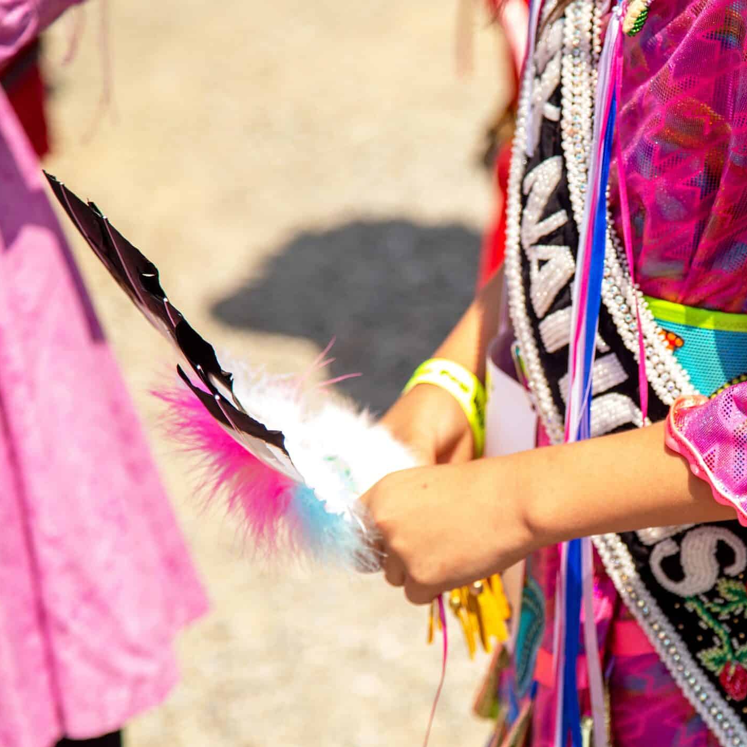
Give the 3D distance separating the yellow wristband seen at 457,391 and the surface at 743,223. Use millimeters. Roughly 293 mm.
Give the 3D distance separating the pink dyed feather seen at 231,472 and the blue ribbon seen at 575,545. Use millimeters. Roughly 207 mm.
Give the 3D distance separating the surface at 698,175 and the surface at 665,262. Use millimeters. Roughly 59 mm.
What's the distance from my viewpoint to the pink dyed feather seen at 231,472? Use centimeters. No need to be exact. About 120 cm.
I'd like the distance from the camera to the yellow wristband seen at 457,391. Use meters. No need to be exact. It's 1.32 m away.
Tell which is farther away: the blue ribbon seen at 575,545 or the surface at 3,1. It would be the surface at 3,1.
